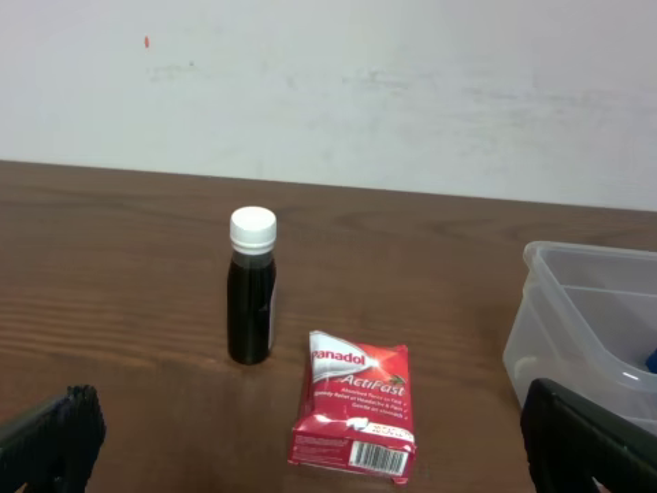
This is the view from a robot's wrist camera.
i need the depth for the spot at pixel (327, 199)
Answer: 57.6 centimetres.
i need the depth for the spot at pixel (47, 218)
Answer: 46.5 centimetres.
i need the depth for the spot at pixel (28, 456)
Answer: 6.9 centimetres.
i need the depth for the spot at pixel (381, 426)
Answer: 25.1 centimetres.
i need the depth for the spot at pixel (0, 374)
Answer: 28.7 centimetres.
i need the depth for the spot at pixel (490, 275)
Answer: 46.2 centimetres.
